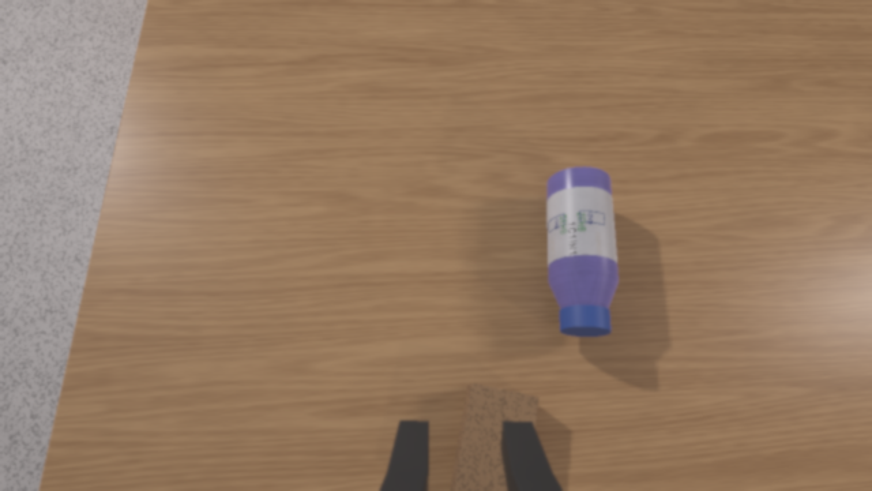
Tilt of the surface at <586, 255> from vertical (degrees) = 76
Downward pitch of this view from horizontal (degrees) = 68
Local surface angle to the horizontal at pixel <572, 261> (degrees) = 36
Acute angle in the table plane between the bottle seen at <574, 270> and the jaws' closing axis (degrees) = 86
